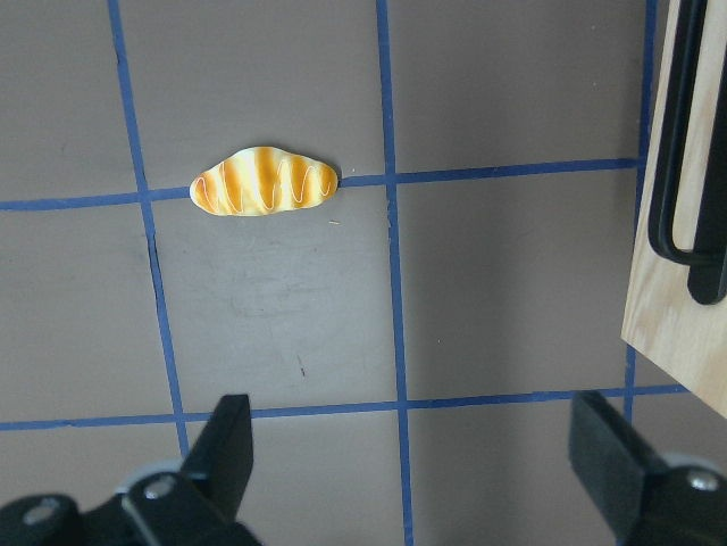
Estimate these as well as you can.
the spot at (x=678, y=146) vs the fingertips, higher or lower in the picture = higher
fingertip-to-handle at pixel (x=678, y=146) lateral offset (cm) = 14.6 to the right
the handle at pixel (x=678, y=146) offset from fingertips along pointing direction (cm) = 14.2
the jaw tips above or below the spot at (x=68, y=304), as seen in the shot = below
